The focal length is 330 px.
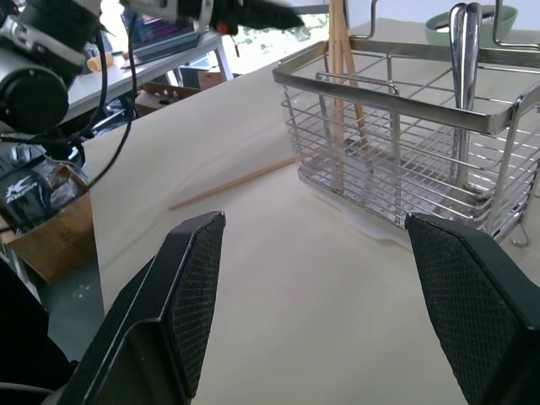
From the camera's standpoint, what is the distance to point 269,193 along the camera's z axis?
0.398 m

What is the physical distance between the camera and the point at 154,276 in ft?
0.218

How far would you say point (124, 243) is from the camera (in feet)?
1.295

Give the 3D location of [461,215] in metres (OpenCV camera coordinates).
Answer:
(0.141, 0.010, 0.239)

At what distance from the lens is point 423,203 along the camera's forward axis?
28.8 centimetres

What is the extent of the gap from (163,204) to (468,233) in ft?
1.326

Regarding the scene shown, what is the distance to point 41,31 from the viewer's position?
0.926ft

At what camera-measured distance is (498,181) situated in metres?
0.211

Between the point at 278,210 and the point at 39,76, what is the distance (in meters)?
0.254

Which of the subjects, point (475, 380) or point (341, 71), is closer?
point (475, 380)

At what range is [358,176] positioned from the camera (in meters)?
0.301

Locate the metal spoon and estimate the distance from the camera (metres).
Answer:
(463, 94), 0.237 metres

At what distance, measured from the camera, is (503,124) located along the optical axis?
0.180 m

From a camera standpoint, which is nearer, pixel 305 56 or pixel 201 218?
pixel 201 218

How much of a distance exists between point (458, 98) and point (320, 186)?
161mm

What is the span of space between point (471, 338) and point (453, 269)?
0.048 ft

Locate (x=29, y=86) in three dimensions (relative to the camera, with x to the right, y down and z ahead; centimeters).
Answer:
(-20.0, -9.8, 27.8)

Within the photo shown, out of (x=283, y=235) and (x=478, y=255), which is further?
(x=283, y=235)
